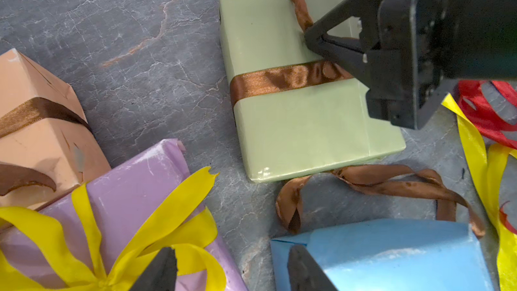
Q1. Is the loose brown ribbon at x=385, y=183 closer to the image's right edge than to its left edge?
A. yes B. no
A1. A. yes

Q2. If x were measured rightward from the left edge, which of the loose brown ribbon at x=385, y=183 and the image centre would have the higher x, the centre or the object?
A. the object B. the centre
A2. A. the object

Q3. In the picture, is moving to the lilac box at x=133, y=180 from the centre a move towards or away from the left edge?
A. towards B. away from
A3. A. towards

